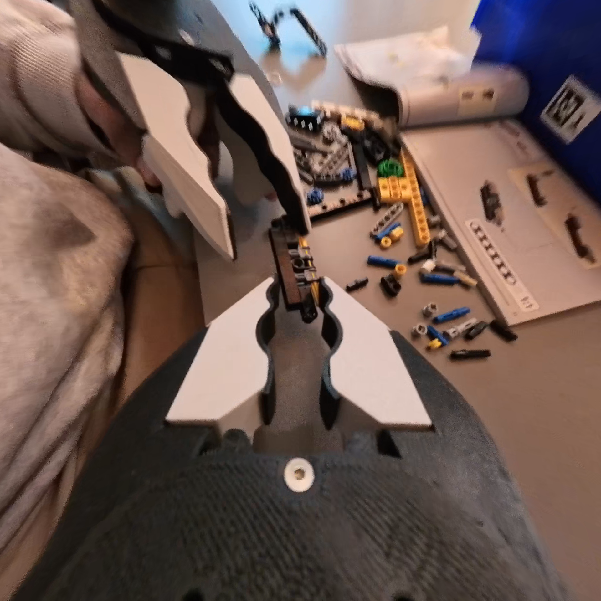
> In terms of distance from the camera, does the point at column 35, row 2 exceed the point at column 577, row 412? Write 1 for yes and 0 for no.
1
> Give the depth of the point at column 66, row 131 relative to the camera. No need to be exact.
roughly 19 cm
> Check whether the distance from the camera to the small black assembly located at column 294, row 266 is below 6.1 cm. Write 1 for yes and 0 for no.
0
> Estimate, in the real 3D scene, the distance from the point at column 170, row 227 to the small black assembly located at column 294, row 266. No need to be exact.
roughly 13 cm
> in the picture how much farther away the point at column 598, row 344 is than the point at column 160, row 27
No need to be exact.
roughly 4 cm
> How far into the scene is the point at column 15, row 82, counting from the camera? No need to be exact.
roughly 17 cm
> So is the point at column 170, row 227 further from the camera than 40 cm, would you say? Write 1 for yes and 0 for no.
0
